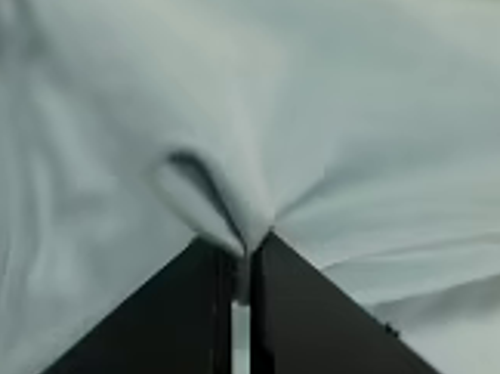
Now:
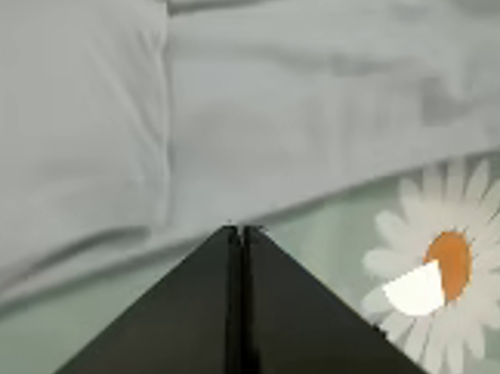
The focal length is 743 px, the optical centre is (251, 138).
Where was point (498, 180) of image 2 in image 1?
out of view
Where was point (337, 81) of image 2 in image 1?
out of view
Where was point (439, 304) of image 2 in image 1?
out of view
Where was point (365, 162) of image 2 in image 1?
out of view
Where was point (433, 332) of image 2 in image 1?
out of view
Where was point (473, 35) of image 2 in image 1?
out of view
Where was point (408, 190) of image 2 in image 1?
out of view
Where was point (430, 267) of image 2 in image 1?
out of view
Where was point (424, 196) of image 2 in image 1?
out of view
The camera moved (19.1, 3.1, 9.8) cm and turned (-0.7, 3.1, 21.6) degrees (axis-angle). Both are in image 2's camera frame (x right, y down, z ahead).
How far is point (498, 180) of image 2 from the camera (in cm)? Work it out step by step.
Match in image 1: out of view, so can't triangulate
Estimated depth ≈ 41.7 cm
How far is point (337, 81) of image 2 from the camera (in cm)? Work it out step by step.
Match in image 1: out of view, so can't triangulate
Estimated depth ≈ 34.9 cm
